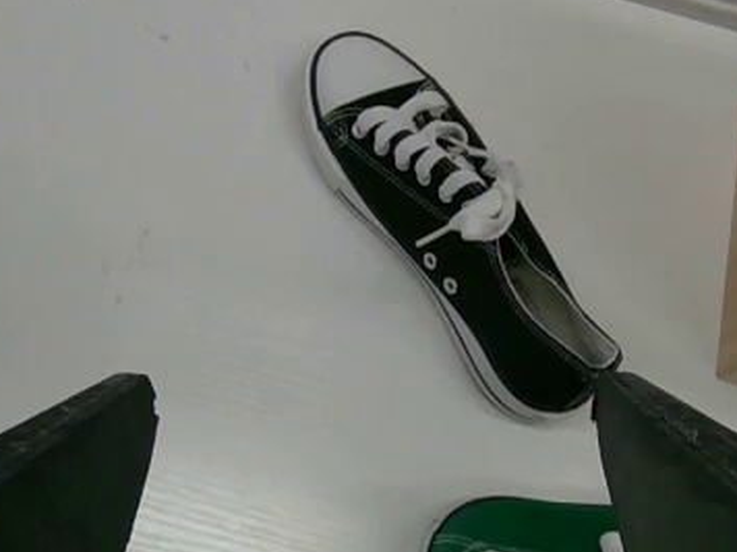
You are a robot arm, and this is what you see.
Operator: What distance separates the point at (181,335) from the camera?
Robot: Maybe 0.43 metres.
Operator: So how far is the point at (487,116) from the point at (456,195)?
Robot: ~0.13 metres
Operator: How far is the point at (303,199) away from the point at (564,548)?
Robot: Straight line: 0.24 metres.
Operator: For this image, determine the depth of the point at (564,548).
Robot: It's about 0.35 metres away.
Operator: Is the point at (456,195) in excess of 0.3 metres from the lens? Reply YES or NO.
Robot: YES
